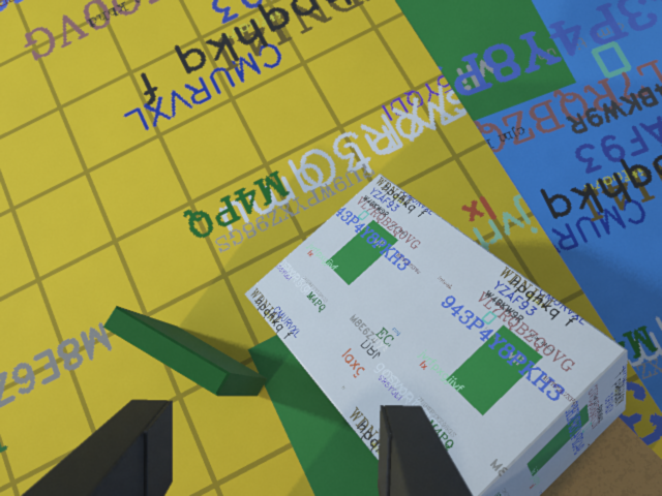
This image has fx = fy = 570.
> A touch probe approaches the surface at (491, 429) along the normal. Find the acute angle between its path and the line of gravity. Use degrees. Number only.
26
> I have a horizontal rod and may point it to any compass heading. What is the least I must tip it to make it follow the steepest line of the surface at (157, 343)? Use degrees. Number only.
0
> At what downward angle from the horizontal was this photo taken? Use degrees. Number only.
75
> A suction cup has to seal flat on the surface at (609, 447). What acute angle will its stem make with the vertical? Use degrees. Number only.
0
